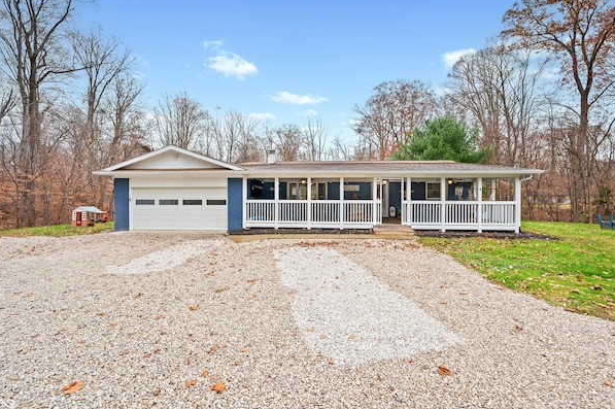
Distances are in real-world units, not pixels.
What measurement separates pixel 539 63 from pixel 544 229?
14.8 meters

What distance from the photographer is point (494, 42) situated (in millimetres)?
21294

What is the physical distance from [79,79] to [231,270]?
2241 centimetres

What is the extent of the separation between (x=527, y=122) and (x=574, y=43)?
5.40m

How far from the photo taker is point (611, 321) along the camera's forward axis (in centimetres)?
371

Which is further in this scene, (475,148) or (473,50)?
(473,50)

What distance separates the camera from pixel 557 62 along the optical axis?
17.9 metres

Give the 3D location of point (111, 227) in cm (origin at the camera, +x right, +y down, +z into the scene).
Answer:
(-949, 109, 1450)

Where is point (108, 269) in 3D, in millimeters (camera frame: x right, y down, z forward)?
(-4413, 1438, 6661)

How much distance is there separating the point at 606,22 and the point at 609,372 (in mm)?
22803

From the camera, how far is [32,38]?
1772cm

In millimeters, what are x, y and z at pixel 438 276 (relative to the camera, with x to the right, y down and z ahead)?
(2657, 1455, 5872)

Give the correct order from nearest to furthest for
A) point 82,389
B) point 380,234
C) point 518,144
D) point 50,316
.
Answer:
point 82,389
point 50,316
point 380,234
point 518,144

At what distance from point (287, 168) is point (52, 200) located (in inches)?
678

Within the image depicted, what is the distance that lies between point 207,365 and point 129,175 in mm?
11488

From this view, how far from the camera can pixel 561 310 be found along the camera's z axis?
13.5 feet

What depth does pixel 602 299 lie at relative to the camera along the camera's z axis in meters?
4.45

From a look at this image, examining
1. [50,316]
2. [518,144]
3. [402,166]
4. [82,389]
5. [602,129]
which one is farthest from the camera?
[518,144]

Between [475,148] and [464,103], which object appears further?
[464,103]

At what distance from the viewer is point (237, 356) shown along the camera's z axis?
2966mm

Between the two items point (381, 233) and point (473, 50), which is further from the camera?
point (473, 50)

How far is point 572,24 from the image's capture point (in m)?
16.7

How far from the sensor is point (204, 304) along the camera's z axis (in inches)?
175
